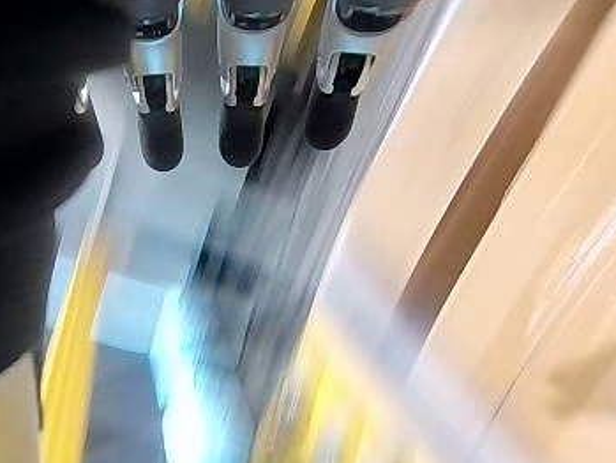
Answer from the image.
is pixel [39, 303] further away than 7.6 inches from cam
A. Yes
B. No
B
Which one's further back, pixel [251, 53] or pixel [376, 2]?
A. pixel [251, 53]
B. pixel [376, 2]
A
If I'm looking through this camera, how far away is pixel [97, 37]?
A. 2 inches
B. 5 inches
A
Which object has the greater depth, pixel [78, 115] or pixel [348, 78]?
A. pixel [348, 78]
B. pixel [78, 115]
A
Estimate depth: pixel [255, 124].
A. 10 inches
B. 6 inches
B
